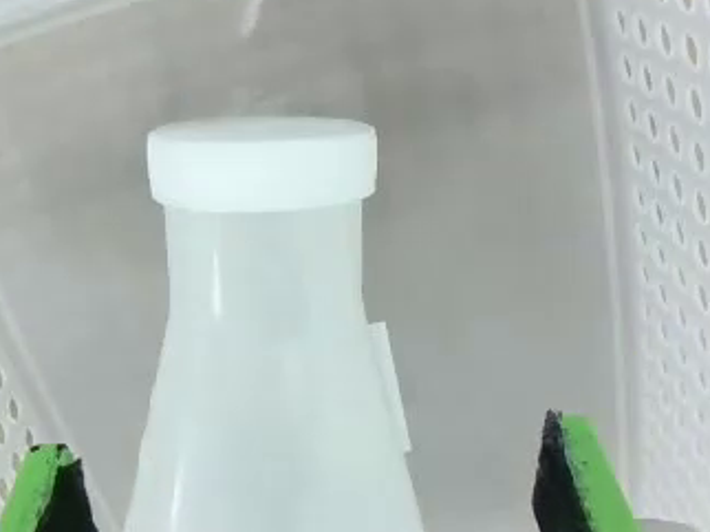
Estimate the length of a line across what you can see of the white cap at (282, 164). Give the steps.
True size ≈ 4.9 cm
Edge pixels: (148, 164), (375, 164)
Size in pixels = 375 - 148 = 227 px
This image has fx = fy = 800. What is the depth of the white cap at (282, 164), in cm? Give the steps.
Depth = focal length × true size / size in pixels = 800 × 4.9 / 227 = 17.3 cm
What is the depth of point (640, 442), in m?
0.254
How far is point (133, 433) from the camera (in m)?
0.253
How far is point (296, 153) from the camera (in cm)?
15.9
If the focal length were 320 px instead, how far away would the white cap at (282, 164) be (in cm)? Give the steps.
Depth = focal length × true size / size in pixels = 320 × 4.9 / 227 = 6.9 cm
